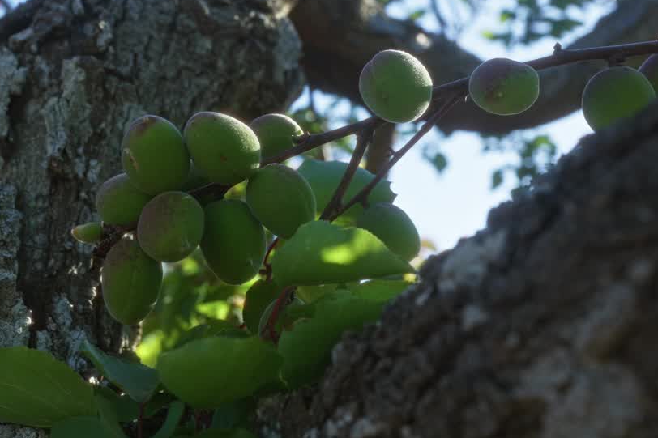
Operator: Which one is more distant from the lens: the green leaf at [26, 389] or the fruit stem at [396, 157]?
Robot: Measured from the camera, the farther of the green leaf at [26, 389] and the fruit stem at [396, 157] is the fruit stem.
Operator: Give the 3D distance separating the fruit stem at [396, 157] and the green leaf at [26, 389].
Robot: The actual distance between the fruit stem at [396, 157] and the green leaf at [26, 389] is close to 179 mm.
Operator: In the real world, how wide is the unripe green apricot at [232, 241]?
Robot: The real-world width of the unripe green apricot at [232, 241] is close to 27 mm.
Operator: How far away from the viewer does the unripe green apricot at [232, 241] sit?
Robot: The depth at the unripe green apricot at [232, 241] is 371 mm.
